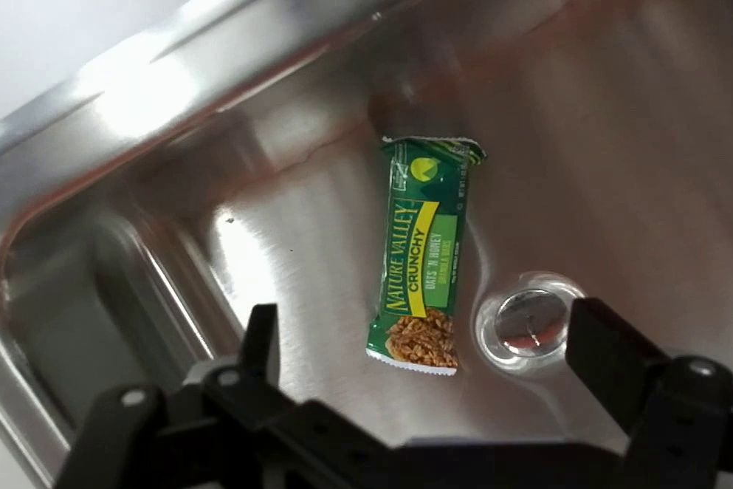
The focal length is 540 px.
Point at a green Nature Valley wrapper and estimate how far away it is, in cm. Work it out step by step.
Position in the image: (410, 340)
Endpoints: (405, 368), (435, 138)
Apparent size = sqrt((435 - 405)^2 + (368 - 138)^2) = 232 px
Physical size ≈ 13.5 cm
Distance from the camera = focal length * physical size / apparent size = 540 * 13.5 / 232 = 31.4 cm
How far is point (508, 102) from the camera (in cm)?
28.4
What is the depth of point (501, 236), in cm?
30.4
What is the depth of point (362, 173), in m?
0.30
